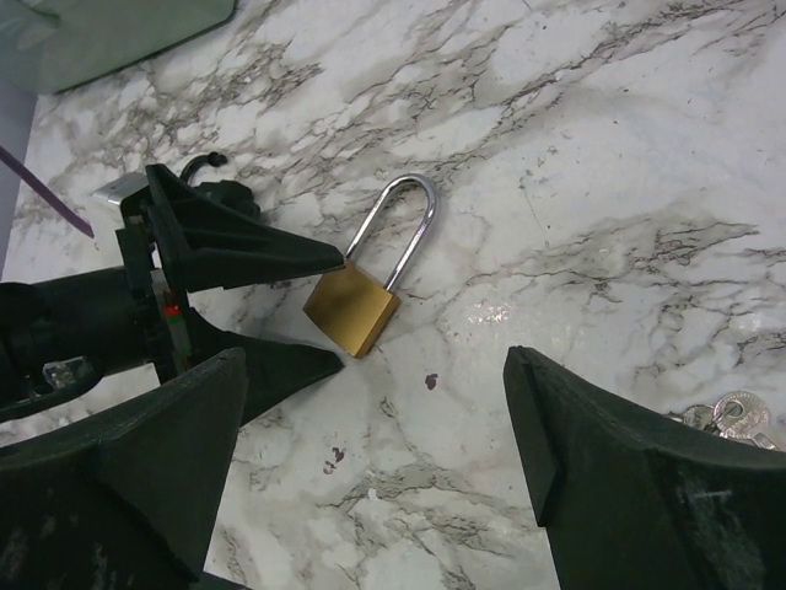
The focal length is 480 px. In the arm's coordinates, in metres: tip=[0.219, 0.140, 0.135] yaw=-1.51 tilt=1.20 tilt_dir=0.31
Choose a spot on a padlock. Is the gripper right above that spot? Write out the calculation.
Padlock: pixel (348, 306)
Spot straight below the gripper: (513, 387)
Offset right in the picture ≈ -0.094 m
Offset up in the picture ≈ 0.053 m
Picture right, in the arm's axes = (cos(yaw), sin(yaw)) = (cos(-1.51), sin(-1.51)) = (0.061, -0.998)
Picture up, in the arm's axes = (-sin(yaw), cos(yaw)) = (0.998, 0.061)
Move = offset right × picture right + offset up × picture up = -0.094 × (0.061, -0.998) + 0.053 × (0.998, 0.061) = (0.047, 0.097) m
Goal = tip + move = (0.219, 0.140) + (0.047, 0.097) = (0.266, 0.237) m
Distance to move = √(0.047² + 0.097²) = 0.108 m
Lined up (within 0.02 m)? 0.108 ≥ 0.02, so no
